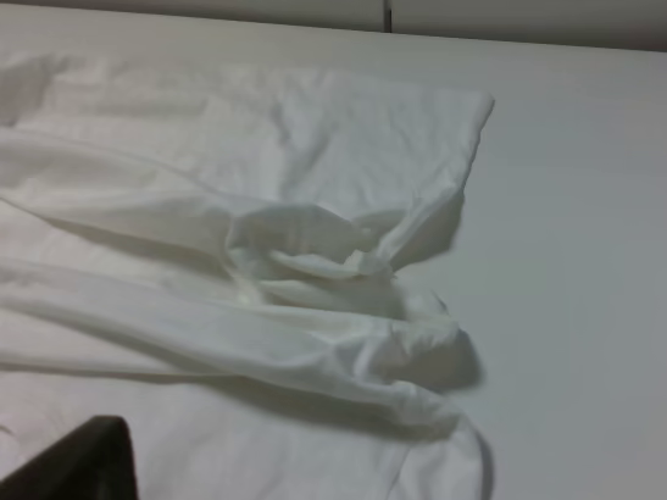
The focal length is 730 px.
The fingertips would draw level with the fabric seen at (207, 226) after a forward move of 319 mm.
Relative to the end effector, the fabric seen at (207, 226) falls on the left.
